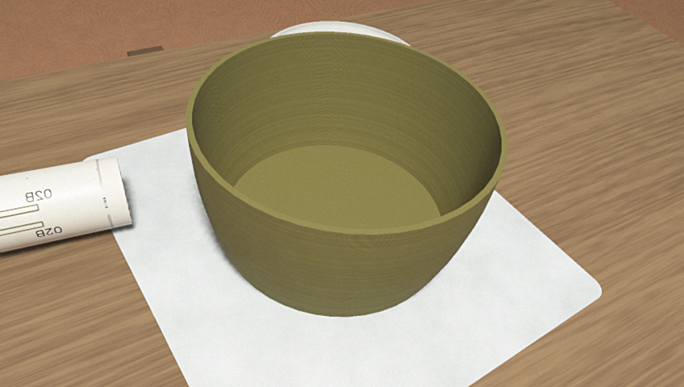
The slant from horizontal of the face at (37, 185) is 14°.
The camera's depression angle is 45°.
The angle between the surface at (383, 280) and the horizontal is 82°.
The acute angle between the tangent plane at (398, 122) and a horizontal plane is 79°.
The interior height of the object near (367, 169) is 5 inches.
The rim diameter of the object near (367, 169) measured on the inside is 10 inches.
